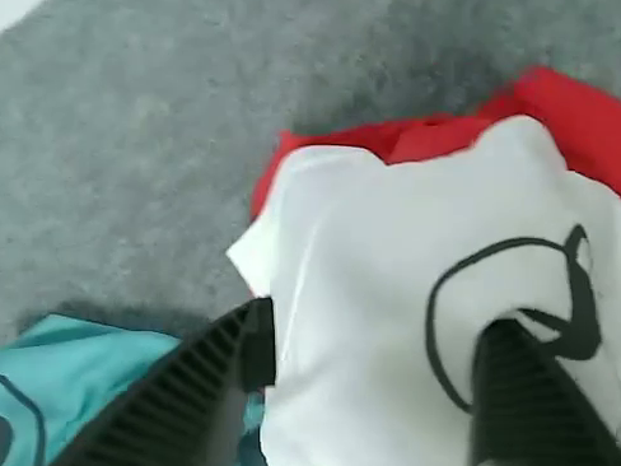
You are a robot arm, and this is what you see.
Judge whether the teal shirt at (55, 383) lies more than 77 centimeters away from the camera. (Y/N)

N.

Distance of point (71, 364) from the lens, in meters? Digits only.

0.317

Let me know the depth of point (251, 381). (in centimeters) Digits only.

12.2

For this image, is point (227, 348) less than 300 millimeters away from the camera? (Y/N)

Y.

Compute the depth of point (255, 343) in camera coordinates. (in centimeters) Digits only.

12.2

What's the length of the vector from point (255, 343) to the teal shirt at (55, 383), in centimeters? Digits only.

23.6

